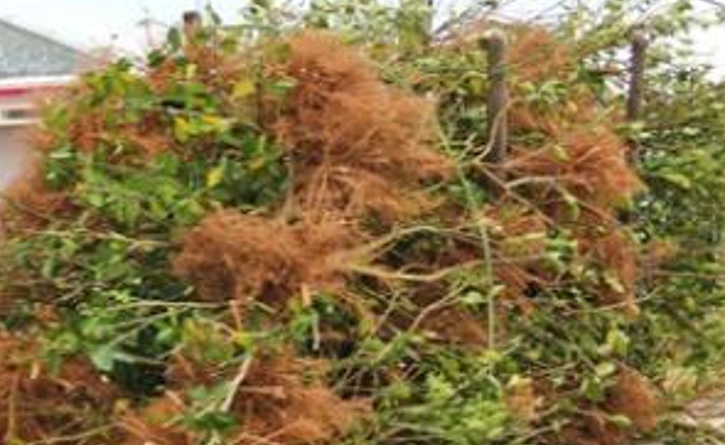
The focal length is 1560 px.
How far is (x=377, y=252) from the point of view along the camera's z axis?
15.7 ft

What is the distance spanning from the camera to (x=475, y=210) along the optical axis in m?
4.95

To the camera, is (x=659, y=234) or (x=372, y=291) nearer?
(x=372, y=291)

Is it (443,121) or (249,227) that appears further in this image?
(443,121)

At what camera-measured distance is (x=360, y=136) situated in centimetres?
475

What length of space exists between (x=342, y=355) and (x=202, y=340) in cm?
59

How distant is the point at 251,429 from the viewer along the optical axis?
4.26 metres

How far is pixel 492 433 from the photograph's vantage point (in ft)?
14.9

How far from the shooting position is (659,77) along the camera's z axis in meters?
6.06

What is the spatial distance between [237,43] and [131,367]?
1087 millimetres

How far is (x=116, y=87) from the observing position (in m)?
4.82

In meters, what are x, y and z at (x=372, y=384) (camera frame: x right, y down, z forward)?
(0.03, 0.49, 4.74)

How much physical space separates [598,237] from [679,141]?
856 millimetres

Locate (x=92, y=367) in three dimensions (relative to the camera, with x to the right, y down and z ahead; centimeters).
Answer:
(-81, 43, 460)

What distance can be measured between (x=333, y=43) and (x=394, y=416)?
116 cm

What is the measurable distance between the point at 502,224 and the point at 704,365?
3.95ft

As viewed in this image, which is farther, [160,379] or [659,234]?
[659,234]

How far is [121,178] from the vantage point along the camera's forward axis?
4711mm

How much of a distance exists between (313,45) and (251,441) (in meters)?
1.28

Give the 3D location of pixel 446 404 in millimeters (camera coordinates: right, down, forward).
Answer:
(244, 534, 4597)

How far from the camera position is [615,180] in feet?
17.1
